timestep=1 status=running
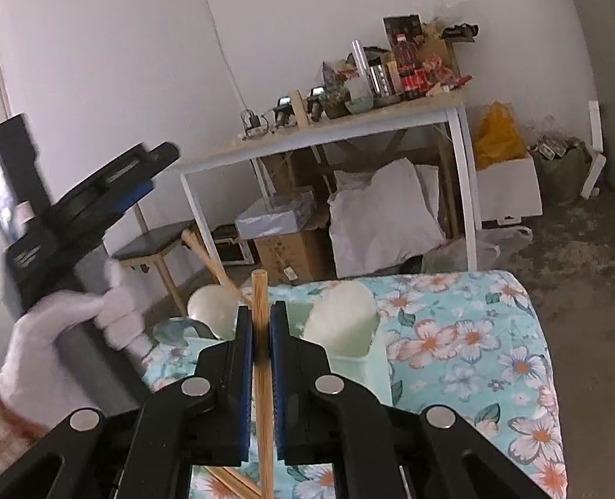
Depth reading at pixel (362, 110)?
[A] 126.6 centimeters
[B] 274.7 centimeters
[A] 126.6 centimeters
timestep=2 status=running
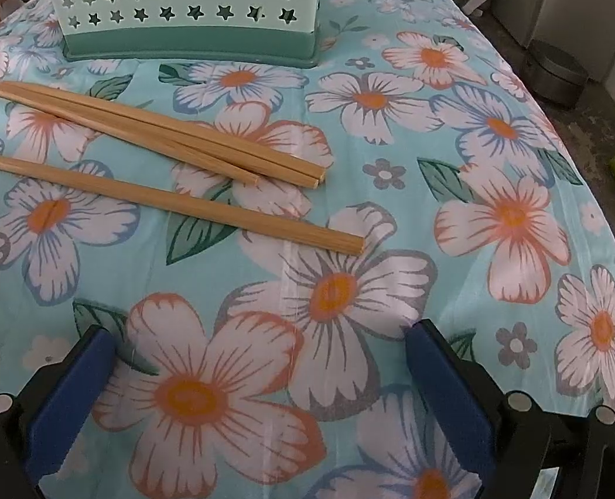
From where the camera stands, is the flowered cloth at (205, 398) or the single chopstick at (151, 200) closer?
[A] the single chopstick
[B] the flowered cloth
[B] the flowered cloth
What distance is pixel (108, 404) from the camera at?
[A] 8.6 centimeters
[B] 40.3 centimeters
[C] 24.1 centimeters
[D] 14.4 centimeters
[A] 8.6 centimeters
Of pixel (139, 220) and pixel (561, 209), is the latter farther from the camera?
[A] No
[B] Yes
[B] Yes
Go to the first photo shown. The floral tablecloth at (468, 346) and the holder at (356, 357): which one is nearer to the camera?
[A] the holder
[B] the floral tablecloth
[A] the holder
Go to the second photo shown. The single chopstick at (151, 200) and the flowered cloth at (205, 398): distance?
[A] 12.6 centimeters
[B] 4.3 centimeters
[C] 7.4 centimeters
[C] 7.4 centimeters
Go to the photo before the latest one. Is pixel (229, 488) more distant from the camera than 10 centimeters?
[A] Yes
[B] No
[A] Yes
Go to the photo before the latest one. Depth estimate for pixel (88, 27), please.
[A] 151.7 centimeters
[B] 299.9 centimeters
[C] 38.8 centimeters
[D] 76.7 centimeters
[A] 151.7 centimeters
